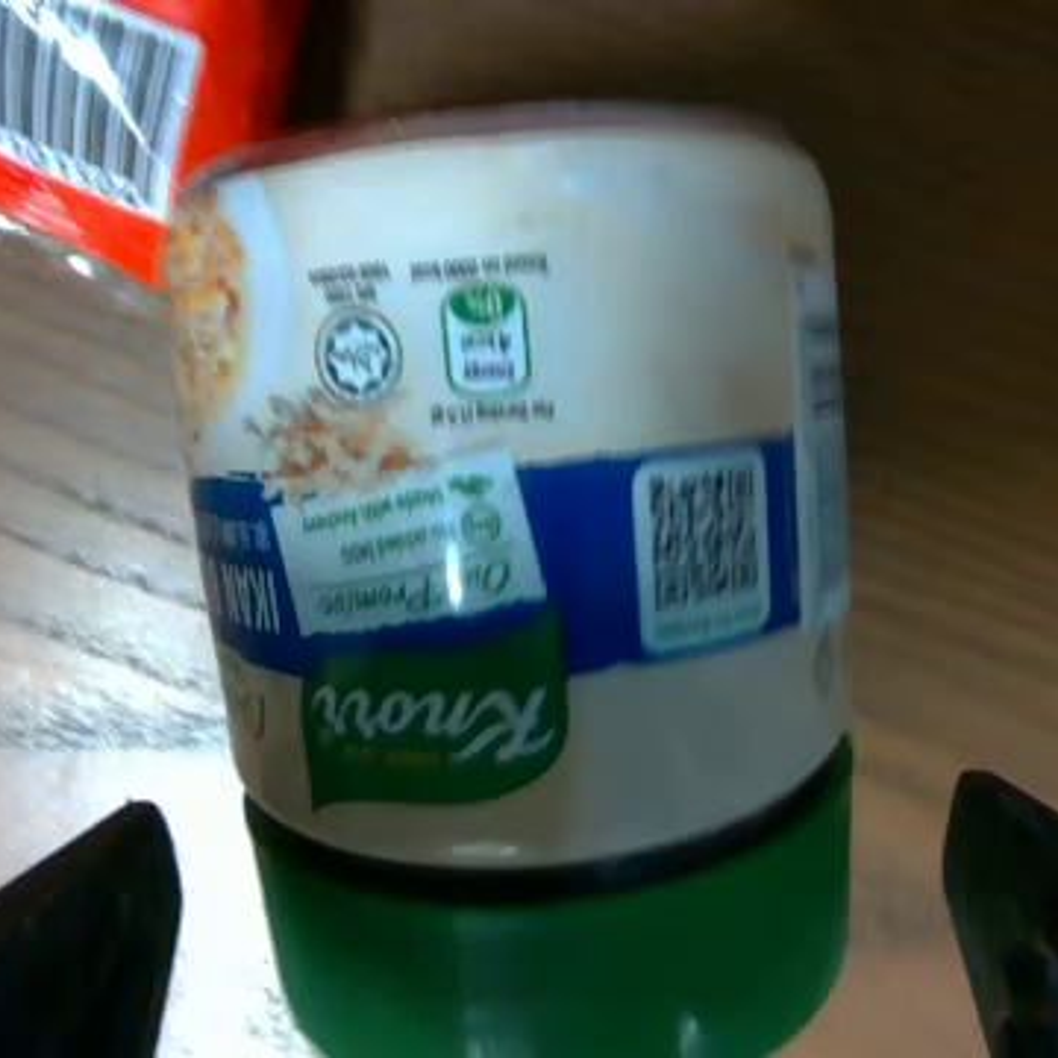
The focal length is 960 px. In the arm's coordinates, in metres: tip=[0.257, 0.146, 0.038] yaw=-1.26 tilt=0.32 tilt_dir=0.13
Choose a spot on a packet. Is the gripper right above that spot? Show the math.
Packet: at (60, 101)
Spot straight below the gripper: (536, 875)
Error right in the image ≈ -0.051 m
Error up in the image ≈ 0.079 m
Image right, in the arm's axes = (cos(yaw), sin(yaw)) = (cos(-1.26), sin(-1.26)) = (0.306, -0.952)
Image up, in the arm's axes = (-sin(yaw), cos(yaw)) = (0.952, 0.306)
Move = error right * image right + error up * image up = -0.051 * (0.306, -0.952) + 0.079 * (0.952, 0.306) = (0.060, 0.073) m
New position = tip + move = (0.257, 0.146) + (0.060, 0.073) = (0.317, 0.219) m
Distance to move = sqrt(0.060^2 + 0.073^2) = 0.094 m
Lined up (within 0.02 m)? 0.094 >= 0.02, so no
